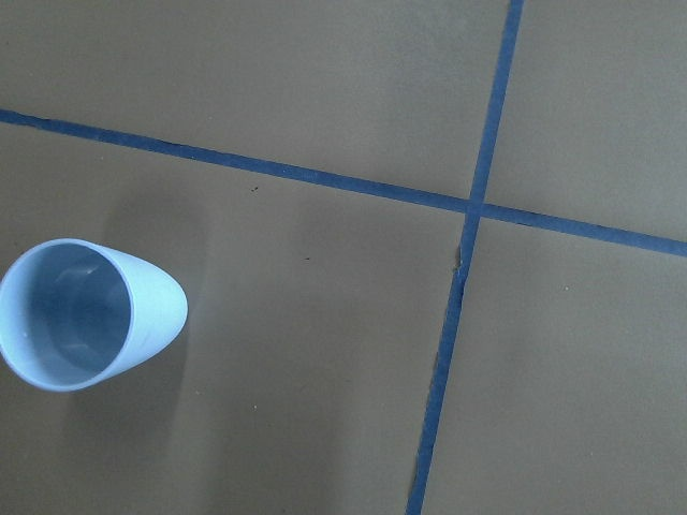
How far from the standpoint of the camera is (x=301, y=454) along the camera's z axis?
34.8cm

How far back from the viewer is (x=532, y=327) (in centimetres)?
34.5

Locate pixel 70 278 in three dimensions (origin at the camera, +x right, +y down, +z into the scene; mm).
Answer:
(-172, 14, 311)

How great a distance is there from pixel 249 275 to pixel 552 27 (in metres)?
0.28

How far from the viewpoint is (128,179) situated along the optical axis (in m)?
0.37

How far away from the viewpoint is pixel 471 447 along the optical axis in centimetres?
34.1

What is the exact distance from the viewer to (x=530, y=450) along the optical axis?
33.8cm

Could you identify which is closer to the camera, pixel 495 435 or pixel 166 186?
pixel 495 435

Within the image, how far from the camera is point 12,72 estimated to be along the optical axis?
386 millimetres

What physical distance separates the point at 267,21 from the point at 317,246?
17.5 centimetres

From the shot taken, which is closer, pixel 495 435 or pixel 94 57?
pixel 495 435

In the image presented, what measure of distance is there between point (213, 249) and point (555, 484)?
0.29m

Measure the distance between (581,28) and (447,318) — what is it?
0.23 m

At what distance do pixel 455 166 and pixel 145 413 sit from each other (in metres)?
0.28

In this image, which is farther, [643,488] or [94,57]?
[94,57]

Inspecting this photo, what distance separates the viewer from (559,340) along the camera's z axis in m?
0.34

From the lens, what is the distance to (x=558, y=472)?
33.6 centimetres

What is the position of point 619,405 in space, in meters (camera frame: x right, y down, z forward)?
(0.187, 0.102, 0.337)

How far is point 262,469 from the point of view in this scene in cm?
34.9

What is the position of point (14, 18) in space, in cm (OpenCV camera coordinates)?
(-26.1, -18.8, 38.9)

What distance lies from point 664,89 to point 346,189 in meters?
0.24
